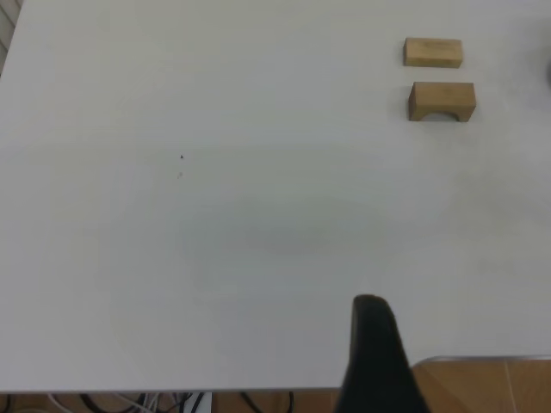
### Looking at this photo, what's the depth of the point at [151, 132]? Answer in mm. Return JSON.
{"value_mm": 572}

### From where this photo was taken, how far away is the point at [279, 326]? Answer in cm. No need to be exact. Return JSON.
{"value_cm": 47}

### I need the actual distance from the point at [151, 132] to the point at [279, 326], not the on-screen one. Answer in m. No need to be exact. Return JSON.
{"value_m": 0.25}

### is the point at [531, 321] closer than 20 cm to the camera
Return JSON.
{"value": false}

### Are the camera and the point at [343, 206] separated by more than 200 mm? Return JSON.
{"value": true}

